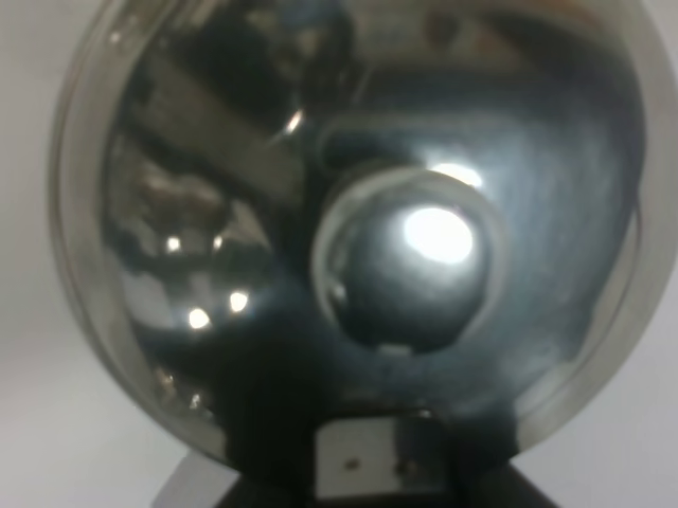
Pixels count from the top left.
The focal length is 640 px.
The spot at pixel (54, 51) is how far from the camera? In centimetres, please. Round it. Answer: Roughly 17 centimetres from the viewpoint.
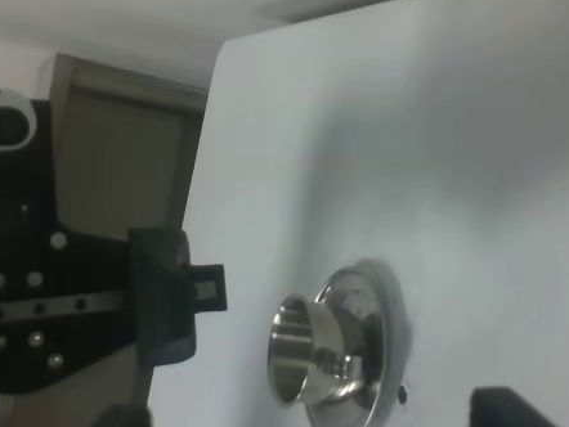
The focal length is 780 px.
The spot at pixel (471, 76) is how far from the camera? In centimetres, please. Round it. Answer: Roughly 39 centimetres from the viewpoint.
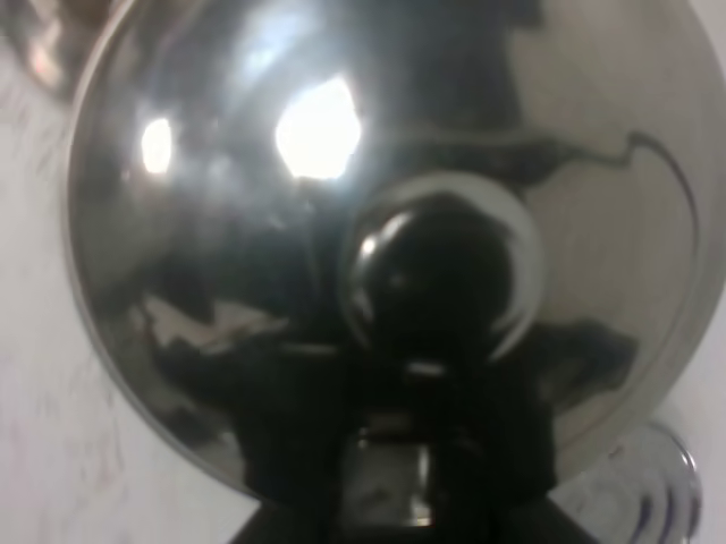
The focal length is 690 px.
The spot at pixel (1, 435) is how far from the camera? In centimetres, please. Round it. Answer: Roughly 22 centimetres from the viewpoint.
